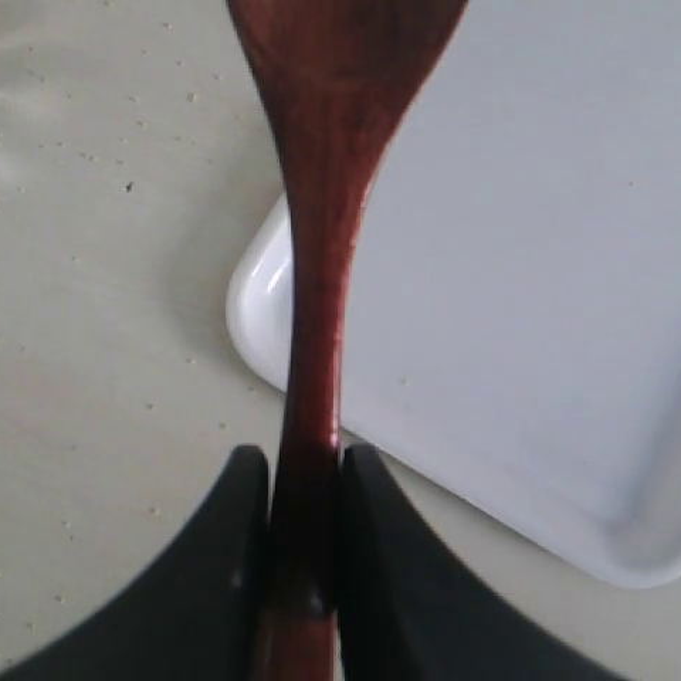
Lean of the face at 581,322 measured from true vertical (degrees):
90
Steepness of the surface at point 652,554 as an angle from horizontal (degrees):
27
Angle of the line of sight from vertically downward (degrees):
11
